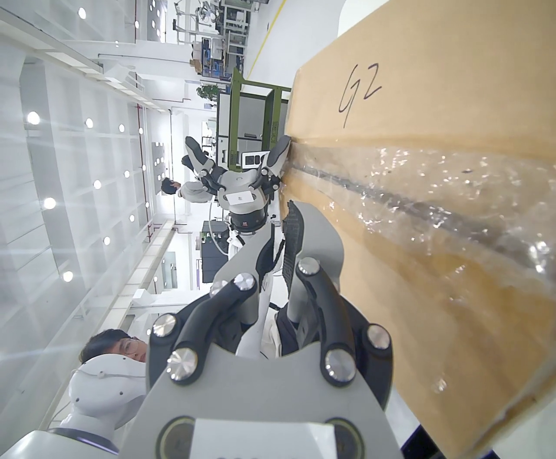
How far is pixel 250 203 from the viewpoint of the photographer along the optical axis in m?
0.309

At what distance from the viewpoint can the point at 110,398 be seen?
0.345 m

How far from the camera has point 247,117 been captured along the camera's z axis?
1.630 metres

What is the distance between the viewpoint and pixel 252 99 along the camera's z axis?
5.113ft

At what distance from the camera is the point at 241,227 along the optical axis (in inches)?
13.27

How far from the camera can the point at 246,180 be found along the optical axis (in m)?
0.306

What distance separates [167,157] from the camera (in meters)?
5.446
